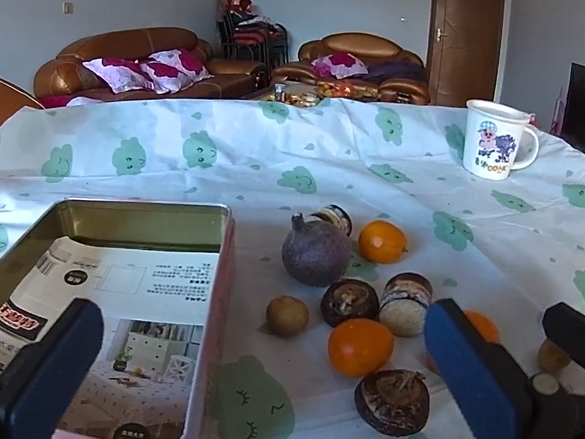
### Ignore everything else; how wide is the purple fruit? Roughly is fine.
5 cm

### Give the depth of the open pink tin relative to the camera. Roughly is fine.
25 cm

### Is it the printed mug or the purple fruit that's closer to the camera?
The purple fruit

